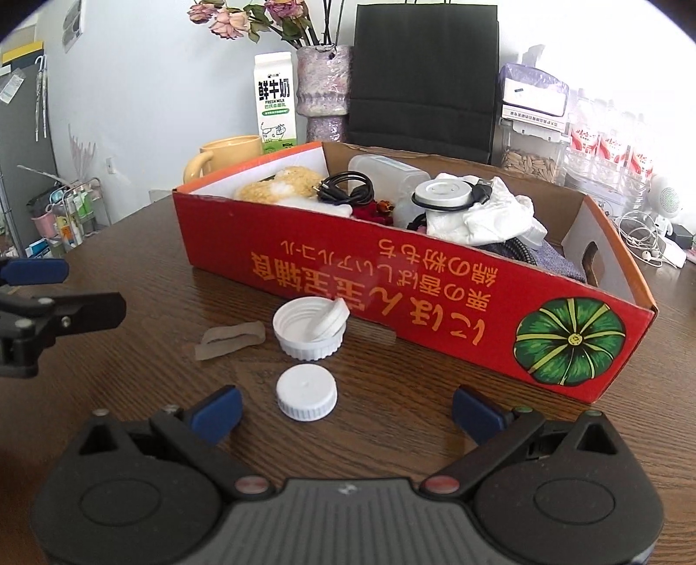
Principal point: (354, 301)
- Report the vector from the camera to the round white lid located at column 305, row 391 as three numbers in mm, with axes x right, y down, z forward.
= (-20, 37, 149)
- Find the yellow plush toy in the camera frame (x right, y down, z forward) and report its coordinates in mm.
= (-48, -115, 262)
